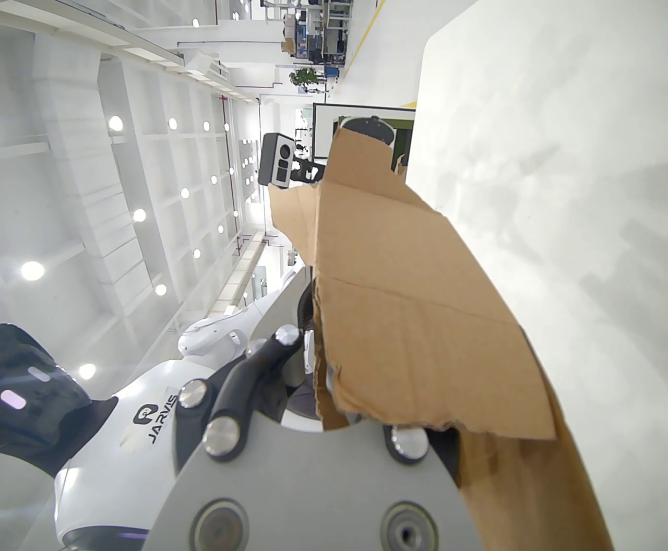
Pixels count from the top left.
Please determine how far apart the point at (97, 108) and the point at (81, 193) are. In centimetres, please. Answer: Somewhere around 141.2 cm.
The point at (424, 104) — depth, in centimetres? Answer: About 55.4 cm.
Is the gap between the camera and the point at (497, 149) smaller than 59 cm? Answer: Yes.
